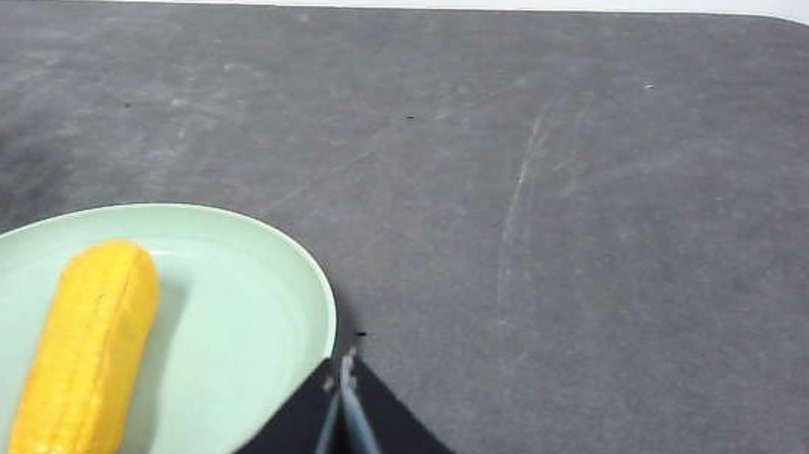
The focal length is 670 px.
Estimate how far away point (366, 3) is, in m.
0.759
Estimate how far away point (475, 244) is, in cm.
37.4
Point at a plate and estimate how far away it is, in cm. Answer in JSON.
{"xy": [244, 327], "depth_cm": 31.4}
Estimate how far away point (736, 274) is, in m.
0.347
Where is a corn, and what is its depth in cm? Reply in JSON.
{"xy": [75, 402], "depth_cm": 23.7}
